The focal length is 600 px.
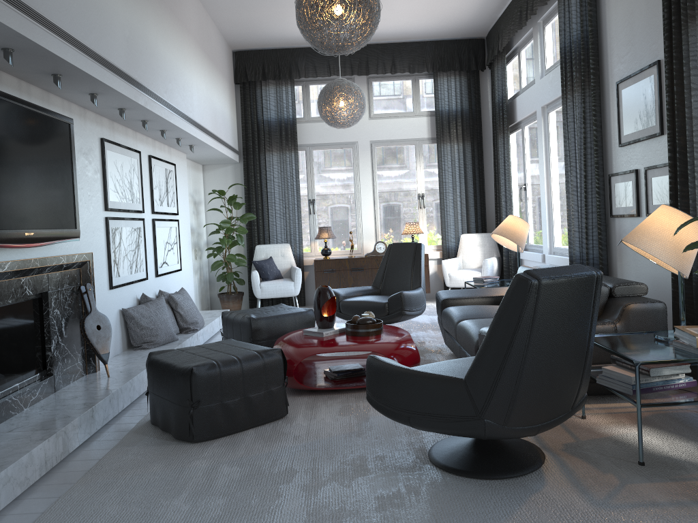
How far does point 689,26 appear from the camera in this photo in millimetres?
3250

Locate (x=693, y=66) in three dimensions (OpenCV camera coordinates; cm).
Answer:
(185, -92, 324)

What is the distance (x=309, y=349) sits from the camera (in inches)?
142

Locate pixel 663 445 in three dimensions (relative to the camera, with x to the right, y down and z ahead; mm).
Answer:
(1330, 882, 2554)

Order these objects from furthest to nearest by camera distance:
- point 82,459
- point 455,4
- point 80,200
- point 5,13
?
point 455,4
point 80,200
point 82,459
point 5,13

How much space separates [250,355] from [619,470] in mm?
1755

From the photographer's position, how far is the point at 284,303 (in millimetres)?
7700

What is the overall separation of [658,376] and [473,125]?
18.3ft

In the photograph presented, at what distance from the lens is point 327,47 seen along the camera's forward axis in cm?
353

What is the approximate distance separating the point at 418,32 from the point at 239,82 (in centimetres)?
231

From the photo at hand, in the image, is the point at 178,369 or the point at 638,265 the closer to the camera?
the point at 178,369

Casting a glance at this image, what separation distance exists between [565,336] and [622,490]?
1.97 feet

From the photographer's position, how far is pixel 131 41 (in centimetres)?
393

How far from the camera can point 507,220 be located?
526 centimetres

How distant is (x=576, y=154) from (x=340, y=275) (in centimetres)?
331

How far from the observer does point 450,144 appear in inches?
302

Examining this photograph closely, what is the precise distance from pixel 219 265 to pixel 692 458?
549 centimetres

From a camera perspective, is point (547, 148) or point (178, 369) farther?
point (547, 148)

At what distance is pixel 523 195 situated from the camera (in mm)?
6970

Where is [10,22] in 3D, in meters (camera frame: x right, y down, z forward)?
(-1.39, -0.88, 2.48)

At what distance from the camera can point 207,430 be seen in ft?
9.51

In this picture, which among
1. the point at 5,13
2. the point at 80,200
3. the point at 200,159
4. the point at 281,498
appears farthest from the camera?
the point at 200,159

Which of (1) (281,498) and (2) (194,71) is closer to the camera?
(1) (281,498)
